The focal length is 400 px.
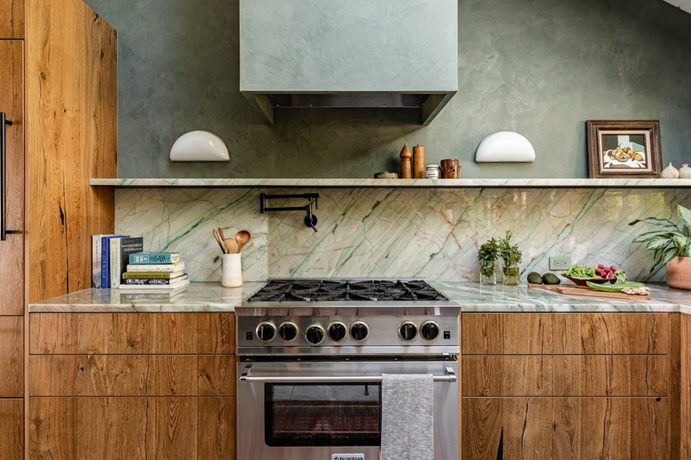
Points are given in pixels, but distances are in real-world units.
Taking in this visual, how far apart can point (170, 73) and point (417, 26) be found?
1.45m

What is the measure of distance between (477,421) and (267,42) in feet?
6.13

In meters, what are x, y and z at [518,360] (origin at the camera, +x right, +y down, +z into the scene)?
(0.72, 0.54, 1.65)

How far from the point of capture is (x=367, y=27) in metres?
1.79

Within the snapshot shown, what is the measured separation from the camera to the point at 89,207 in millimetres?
2096

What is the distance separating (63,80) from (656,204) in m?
3.21

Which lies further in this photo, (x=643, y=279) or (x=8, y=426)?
(x=643, y=279)

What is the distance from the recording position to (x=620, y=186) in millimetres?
2092

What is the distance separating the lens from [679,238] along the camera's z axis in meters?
2.04

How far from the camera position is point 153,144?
233cm

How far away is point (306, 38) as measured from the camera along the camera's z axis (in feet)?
5.86

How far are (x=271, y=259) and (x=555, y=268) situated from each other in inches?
65.2

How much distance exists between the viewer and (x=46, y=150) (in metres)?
1.76

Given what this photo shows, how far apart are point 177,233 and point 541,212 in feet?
6.98

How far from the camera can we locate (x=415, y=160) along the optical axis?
221 cm

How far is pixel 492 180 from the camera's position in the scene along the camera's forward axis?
204cm

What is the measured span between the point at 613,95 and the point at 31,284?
313 cm

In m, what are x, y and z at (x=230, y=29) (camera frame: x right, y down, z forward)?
(-0.67, -1.18, 2.33)

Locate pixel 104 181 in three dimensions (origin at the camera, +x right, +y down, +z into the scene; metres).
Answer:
(-1.24, -0.25, 2.05)

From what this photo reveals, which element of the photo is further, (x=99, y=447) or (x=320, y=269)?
(x=320, y=269)
